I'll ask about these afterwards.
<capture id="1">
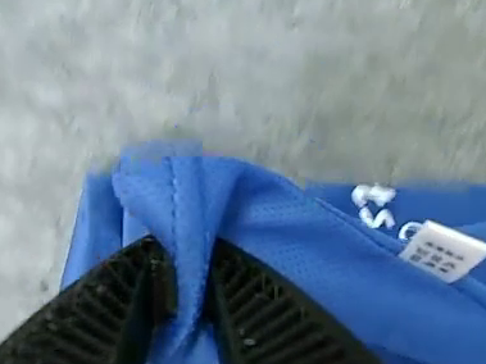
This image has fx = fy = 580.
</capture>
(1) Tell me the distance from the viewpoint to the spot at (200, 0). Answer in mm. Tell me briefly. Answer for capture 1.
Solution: 196 mm or so.
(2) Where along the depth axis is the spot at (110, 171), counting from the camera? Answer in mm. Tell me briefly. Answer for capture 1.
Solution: Roughly 203 mm.
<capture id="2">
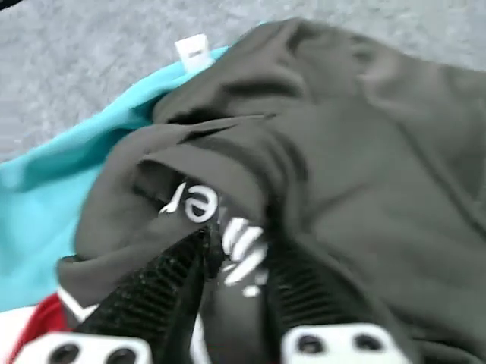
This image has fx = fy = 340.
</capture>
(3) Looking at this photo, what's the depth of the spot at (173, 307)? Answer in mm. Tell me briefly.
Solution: Depth: 93 mm.
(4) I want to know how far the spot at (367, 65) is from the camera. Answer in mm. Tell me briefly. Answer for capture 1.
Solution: I'd estimate 202 mm.
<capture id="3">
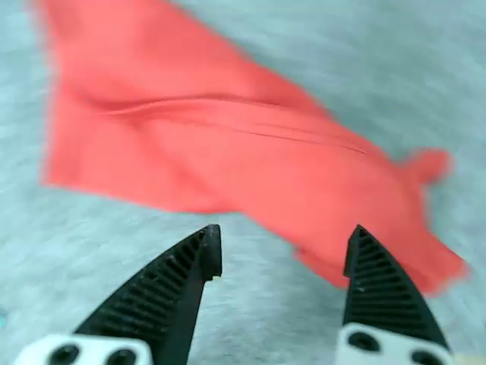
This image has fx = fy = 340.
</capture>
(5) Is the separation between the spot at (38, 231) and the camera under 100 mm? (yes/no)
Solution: No.
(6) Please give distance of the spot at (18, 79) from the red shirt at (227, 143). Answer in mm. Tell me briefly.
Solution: It comes to 151 mm.
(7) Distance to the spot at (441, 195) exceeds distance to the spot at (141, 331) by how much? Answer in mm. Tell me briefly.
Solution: About 185 mm.
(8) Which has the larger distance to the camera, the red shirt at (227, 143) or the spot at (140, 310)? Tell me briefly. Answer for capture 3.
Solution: Looks like the red shirt at (227, 143).
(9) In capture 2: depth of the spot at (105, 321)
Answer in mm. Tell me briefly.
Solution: 84 mm, roughly.
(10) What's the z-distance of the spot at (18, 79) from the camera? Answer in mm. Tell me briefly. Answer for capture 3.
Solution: 239 mm.
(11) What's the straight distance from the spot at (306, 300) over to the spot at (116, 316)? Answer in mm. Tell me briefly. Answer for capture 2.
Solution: Roughly 48 mm.
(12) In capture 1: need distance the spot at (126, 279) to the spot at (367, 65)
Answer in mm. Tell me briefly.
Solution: My estimate is 124 mm.
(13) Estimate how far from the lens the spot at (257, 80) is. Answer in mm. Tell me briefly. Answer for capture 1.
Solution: It's 199 mm away.
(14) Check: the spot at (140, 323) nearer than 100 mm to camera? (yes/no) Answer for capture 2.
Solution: Yes.
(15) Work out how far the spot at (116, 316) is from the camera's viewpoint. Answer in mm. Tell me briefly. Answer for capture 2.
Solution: That's 86 mm.
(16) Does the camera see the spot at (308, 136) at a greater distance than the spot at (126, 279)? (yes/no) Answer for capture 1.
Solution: Yes.
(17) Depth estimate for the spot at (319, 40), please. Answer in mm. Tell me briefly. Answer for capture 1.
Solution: It's 199 mm away.
